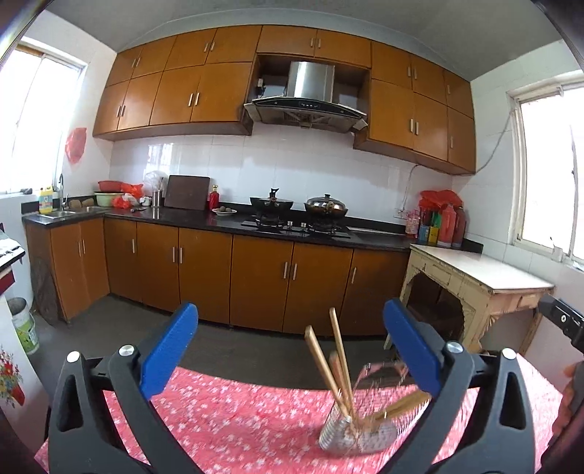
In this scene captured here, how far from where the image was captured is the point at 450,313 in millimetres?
1052

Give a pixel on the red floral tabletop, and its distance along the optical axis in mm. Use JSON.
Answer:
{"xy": [234, 419], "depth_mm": 280}

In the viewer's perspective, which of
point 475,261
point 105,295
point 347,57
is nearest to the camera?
point 475,261

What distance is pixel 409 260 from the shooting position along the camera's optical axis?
128.6 centimetres

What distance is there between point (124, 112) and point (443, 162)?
269.6cm

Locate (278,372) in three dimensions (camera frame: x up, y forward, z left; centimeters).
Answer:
(-76.3, 110.8, 7.4)

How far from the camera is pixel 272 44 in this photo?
122.8cm

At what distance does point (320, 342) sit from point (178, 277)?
105.7 cm

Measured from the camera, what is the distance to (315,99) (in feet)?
4.521

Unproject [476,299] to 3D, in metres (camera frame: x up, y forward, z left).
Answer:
(-0.245, 0.636, -0.724)

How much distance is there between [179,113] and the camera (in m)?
1.330

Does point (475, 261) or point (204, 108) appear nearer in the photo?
point (475, 261)

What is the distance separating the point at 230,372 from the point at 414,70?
2495 millimetres

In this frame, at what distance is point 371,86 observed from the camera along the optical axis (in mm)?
1298

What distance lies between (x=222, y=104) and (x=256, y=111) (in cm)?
24.8

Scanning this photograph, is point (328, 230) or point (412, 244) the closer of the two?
point (412, 244)

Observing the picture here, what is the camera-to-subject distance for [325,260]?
4.365 ft

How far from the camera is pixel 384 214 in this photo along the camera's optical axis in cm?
182.8
